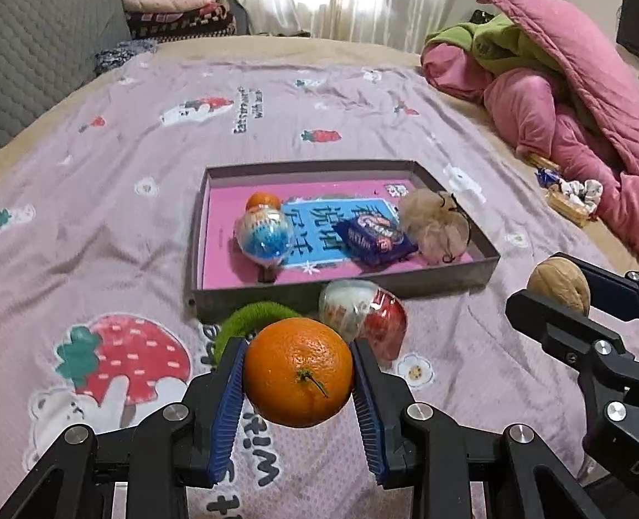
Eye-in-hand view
Work out how far pixel [443, 129] is from the camera's viewpoint. (in cm) Roughly is fine. Say it as you would aloud.
=> Sixty-seven centimetres.
I want the one farther from the camera, pixel [517, 51] or pixel [468, 317].
=> Pixel [517, 51].
I want the depth gap: how far behind pixel [87, 172] is pixel [405, 129]? (in cm) Roughly is fine. Say it as you would aloud.
=> Twenty-two centimetres.
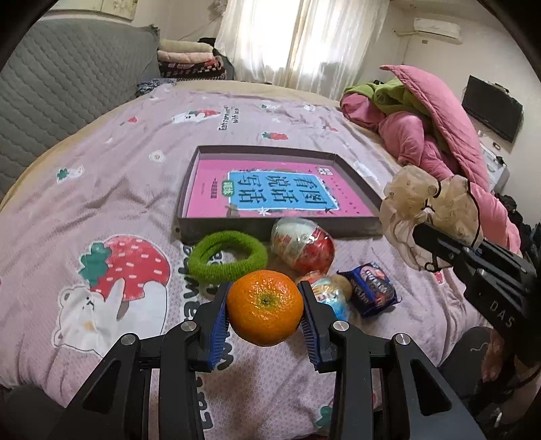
Work out how far pixel [242, 55] is from the camera's viewpoint. (in cm) Roughly is fine. Say it as you would aloud.
=> One hundred ninety-one centimetres.
I want the one farther from the camera, pixel [398, 128] or pixel [258, 182].
=> Pixel [398, 128].
I want the depth gap: how far behind pixel [316, 266] is pixel [167, 72]? (in cm) Roughly is fine. Say it as you would aloud.
=> One hundred ten centimetres.
